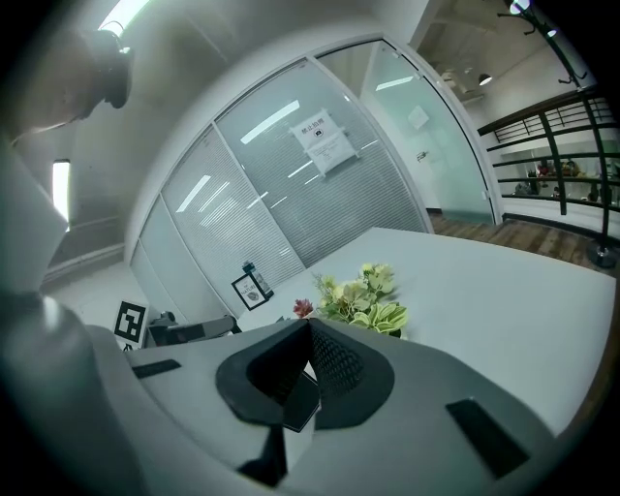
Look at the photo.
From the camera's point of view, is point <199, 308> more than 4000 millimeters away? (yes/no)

No.

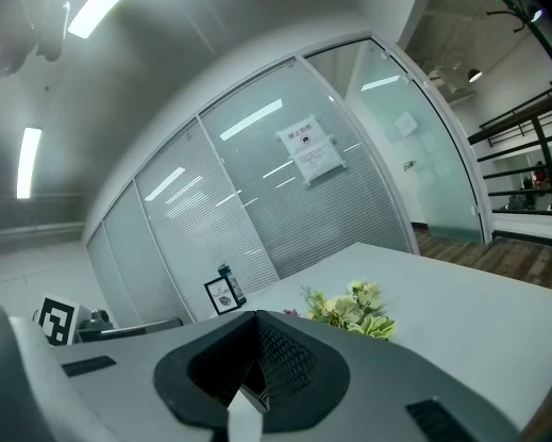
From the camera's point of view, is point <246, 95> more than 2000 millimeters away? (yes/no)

No.

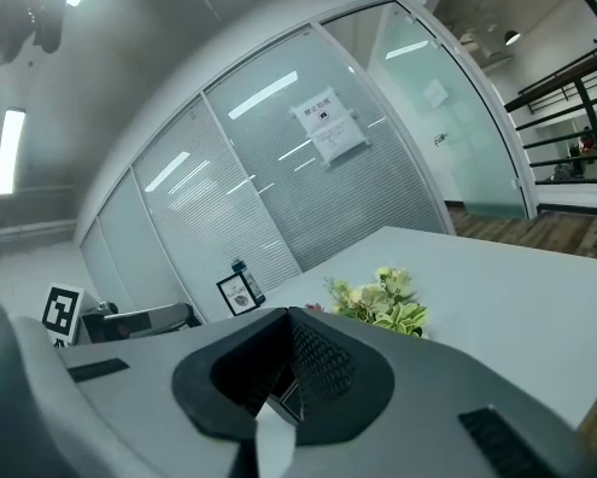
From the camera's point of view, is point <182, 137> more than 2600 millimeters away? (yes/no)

No.

